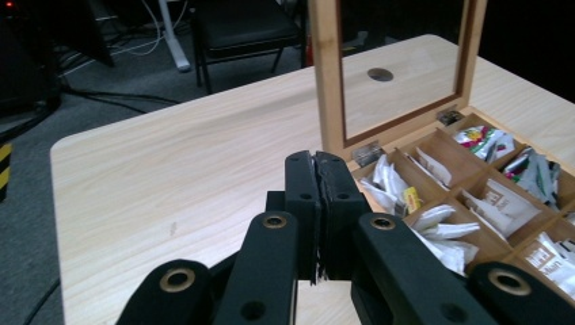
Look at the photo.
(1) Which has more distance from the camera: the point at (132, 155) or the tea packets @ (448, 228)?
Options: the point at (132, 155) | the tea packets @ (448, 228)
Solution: the point at (132, 155)
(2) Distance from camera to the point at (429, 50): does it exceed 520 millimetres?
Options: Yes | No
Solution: No
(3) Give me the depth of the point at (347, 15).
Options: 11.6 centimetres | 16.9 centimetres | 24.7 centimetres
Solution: 24.7 centimetres
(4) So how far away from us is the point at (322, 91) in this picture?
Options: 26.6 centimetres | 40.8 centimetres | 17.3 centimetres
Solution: 26.6 centimetres
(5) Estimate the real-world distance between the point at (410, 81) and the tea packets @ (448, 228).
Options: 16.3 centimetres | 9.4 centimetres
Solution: 16.3 centimetres
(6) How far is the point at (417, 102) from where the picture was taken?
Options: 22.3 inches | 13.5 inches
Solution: 13.5 inches
